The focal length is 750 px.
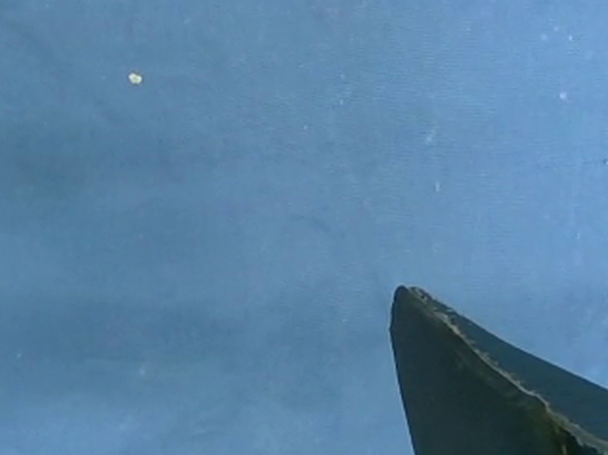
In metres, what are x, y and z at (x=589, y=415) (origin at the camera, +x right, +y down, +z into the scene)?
(0.032, 0.021, 0.088)

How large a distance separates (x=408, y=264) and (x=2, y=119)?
0.144 meters

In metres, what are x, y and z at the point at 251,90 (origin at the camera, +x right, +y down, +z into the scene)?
(-0.017, -0.043, 0.230)

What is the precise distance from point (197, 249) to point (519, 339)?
0.134 meters

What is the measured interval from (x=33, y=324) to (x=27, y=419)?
3.4cm

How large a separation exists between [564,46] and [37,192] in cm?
18.5

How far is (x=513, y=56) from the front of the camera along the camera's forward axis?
0.849 feet

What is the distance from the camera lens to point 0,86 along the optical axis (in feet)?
0.666

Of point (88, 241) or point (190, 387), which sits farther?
point (190, 387)

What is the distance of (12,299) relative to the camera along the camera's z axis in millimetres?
222

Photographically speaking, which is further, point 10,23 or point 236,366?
point 236,366

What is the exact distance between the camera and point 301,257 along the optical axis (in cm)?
25.2

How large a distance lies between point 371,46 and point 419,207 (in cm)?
5.8

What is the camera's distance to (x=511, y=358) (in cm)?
10.8

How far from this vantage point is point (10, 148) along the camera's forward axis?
20.8 centimetres

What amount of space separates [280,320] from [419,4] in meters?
0.114

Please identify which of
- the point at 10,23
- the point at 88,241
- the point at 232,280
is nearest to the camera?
the point at 10,23

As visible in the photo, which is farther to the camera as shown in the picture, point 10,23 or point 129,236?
point 129,236

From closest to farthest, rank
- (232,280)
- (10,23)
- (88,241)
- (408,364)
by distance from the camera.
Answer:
1. (408,364)
2. (10,23)
3. (88,241)
4. (232,280)

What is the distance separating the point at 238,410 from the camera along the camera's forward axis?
26.4cm

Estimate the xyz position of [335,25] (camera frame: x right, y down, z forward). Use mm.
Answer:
(10, -64, 234)

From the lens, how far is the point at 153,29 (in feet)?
0.702

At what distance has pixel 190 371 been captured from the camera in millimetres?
252
